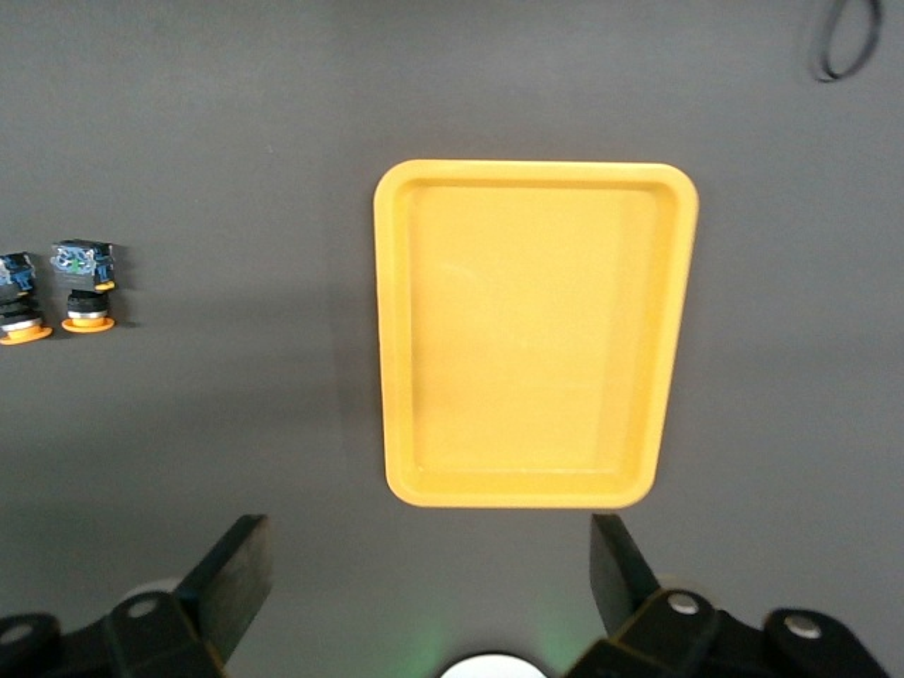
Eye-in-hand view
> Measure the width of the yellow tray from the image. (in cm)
26.9 cm
